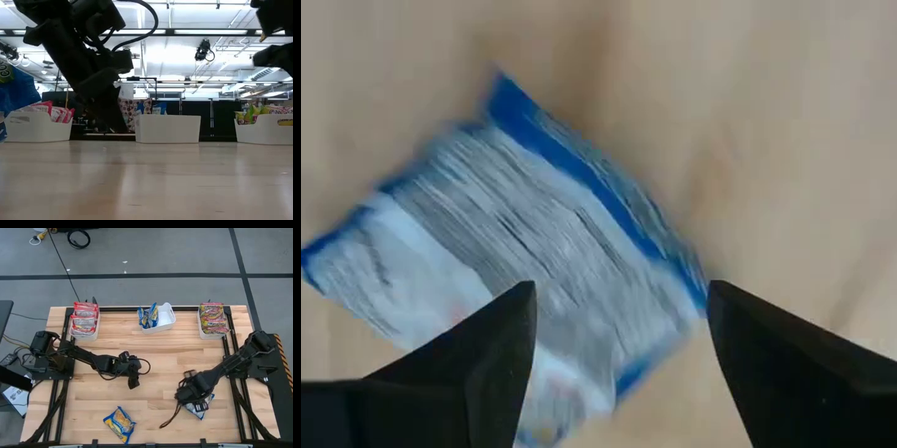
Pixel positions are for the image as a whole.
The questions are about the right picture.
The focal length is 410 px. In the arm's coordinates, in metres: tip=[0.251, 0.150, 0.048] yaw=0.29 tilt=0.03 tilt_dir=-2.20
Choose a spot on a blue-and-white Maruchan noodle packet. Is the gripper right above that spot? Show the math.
Blue-and-white Maruchan noodle packet: at (505, 260)
Where the gripper would land: (621, 228)
Gap right in the picture ≈ -0.044 m
Gap up in the picture ≈ -0.012 m
Picture right, in the arm's axes = (cos(yaw), sin(yaw)) = (cos(0.29), sin(0.29)) = (0.958, 0.286)
Picture up, in the arm's axes = (-sin(yaw), cos(yaw)) = (-0.286, 0.958)
Move = gap right × picture right + gap up × picture up = -0.044 × (0.958, 0.286) + (-0.012) × (-0.286, 0.958) = (-0.039, -0.024) m
Target = tip + move = (0.251, 0.150) + (-0.039, -0.024) = (0.212, 0.126) m
Distance to move = √((-0.039)² + (-0.024)²) = 0.046 m
Lined up (within 0.02 m)? 0.046 ≥ 0.02, so no
